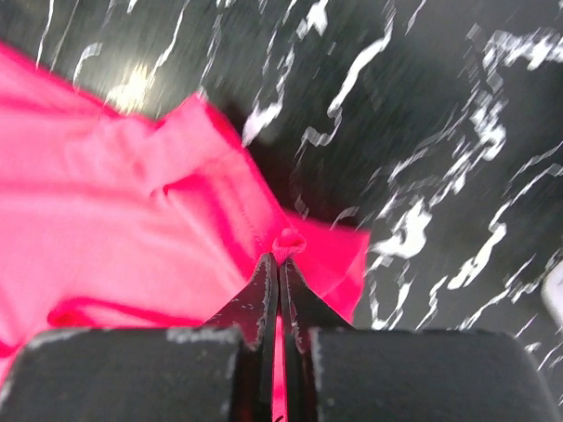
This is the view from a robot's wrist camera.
* **depth reading for the spot at pixel (128, 93):** 22.9 centimeters
* **distance between the spot at pixel (194, 249) and the spot at pixel (480, 138):** 20.1 centimeters
* **the spot at pixel (31, 274) vs the spot at pixel (501, 52) closest:** The spot at pixel (501, 52)
* **range to the spot at pixel (144, 289):** 26.3 centimeters
* **the spot at pixel (194, 249) depth estimate:** 25.0 centimeters
* **camera-to-spot at pixel (123, 86) distance:** 22.8 centimeters
